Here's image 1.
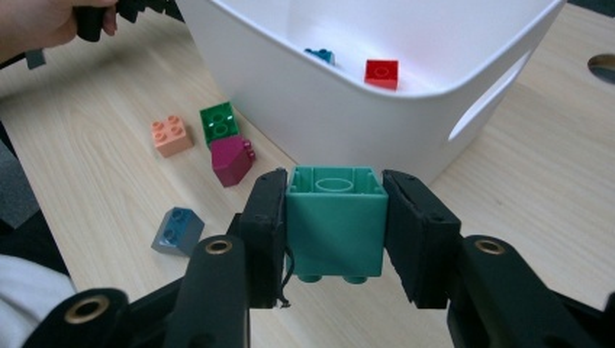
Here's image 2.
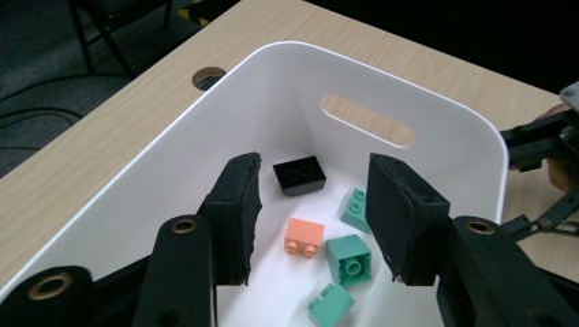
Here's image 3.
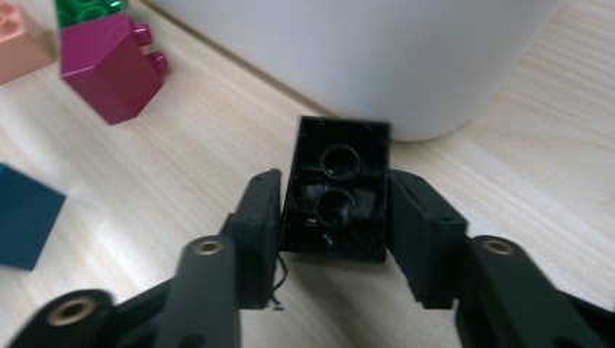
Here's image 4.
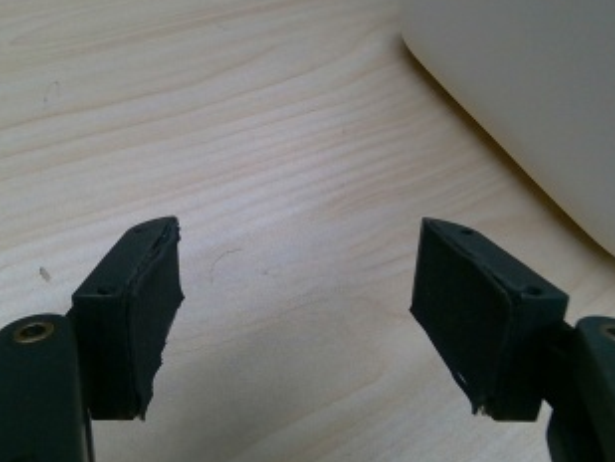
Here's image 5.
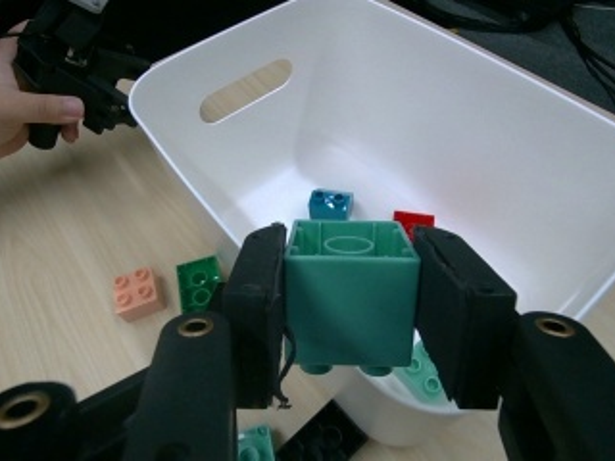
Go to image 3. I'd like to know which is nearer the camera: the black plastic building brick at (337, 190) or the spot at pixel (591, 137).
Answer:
black plastic building brick at (337, 190)
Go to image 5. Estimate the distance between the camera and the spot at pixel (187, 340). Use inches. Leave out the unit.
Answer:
2.6
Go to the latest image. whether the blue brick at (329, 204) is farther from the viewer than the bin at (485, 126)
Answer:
yes
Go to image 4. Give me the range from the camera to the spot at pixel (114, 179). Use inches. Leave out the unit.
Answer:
5.8
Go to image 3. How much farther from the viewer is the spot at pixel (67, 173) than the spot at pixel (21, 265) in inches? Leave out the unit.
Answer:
0.9
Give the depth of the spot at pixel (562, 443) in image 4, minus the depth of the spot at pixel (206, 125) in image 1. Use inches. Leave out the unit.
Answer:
-9.5
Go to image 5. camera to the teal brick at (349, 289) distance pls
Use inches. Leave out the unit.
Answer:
3.8
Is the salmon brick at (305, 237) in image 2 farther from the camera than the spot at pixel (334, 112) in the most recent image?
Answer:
no
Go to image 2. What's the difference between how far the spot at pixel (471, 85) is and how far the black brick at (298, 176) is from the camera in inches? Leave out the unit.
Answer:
4.9
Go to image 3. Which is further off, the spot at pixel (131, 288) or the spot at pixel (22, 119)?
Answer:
spot at pixel (22, 119)
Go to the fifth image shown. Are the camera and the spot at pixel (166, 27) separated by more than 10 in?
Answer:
yes
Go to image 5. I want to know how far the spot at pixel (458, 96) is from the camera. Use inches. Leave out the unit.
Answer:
10.8
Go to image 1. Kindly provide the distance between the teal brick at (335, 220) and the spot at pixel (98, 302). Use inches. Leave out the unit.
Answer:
2.4
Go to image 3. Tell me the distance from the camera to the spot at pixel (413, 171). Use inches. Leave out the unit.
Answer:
5.0
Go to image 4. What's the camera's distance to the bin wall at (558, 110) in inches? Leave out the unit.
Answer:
5.9
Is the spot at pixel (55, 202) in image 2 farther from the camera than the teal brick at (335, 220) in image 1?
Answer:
yes
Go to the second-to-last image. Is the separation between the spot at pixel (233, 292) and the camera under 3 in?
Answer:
no
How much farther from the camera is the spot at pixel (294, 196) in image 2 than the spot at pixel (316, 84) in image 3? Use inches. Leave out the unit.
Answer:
7.6
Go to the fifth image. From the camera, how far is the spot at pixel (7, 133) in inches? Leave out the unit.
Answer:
13.4
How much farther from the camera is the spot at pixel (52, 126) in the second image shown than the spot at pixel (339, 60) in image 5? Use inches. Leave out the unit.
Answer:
32.2
